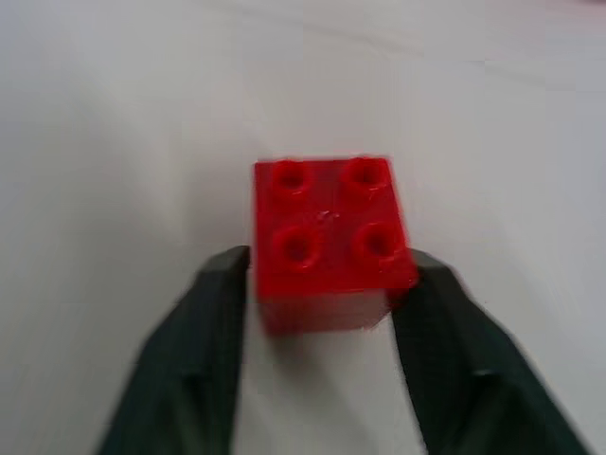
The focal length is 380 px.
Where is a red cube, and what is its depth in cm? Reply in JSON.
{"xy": [327, 238], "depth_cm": 7.9}
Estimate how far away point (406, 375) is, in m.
0.082
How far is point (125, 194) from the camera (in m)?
0.122
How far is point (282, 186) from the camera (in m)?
0.084
